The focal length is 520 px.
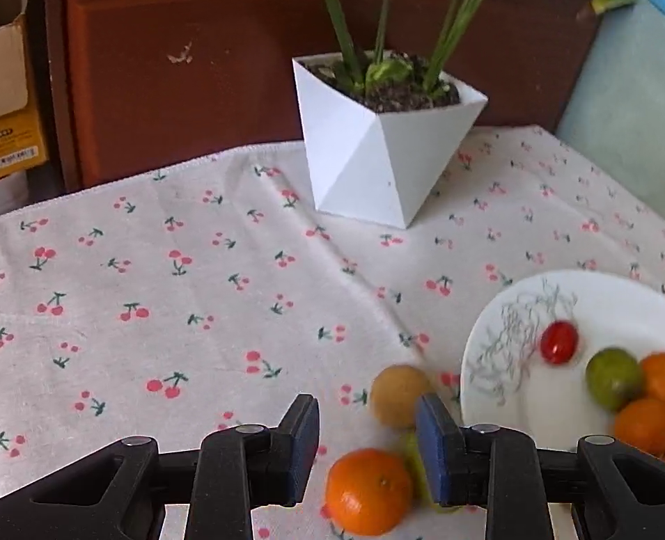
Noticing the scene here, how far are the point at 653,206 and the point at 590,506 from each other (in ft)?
1.473

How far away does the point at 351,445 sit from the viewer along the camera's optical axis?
0.204m

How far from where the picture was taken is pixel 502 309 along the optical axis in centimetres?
25.4

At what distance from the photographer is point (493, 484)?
7.9cm

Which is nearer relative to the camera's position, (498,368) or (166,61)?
(498,368)

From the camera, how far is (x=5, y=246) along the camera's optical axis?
9.76 inches

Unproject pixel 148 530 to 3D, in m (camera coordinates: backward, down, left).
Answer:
(-0.077, 0.044, 0.032)

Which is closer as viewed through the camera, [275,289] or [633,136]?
[275,289]

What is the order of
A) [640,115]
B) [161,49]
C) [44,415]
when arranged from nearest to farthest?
[44,415] → [161,49] → [640,115]

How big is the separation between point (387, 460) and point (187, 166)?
0.731 feet

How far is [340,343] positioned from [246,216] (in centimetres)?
10.6

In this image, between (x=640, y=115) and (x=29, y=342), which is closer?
(x=29, y=342)

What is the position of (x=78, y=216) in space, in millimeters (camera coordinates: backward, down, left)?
(-276, -31, 148)

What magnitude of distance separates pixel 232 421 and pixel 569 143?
45.5 cm

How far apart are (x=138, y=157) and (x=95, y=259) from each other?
0.256 feet

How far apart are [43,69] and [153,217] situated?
0.216 m

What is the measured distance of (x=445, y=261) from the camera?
0.979 feet

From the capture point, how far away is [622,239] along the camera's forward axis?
0.346m

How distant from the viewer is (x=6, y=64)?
31.4 centimetres

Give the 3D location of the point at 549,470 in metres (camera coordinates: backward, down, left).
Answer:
(-0.087, 0.038, -0.041)

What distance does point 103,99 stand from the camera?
0.867 feet

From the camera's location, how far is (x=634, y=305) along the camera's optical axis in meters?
0.275

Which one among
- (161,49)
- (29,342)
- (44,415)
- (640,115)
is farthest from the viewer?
(640,115)
